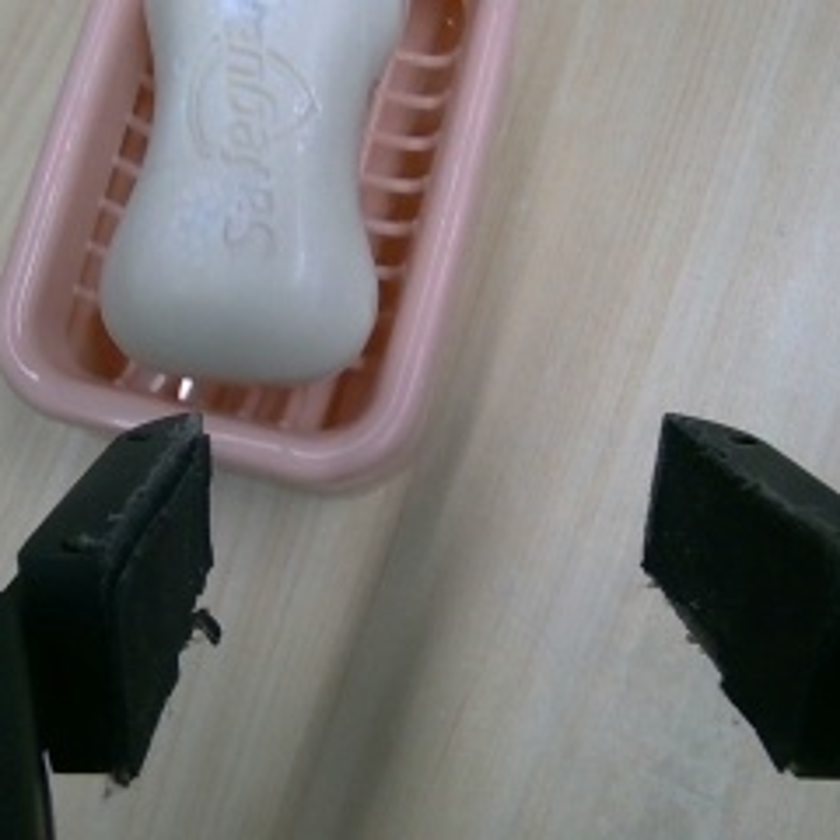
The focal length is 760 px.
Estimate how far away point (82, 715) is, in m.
0.070
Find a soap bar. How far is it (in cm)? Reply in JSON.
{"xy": [236, 271], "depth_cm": 12.7}
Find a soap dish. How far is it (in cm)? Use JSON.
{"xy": [320, 432], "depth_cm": 14.1}
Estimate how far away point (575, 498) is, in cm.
16.6
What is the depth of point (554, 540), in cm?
16.5
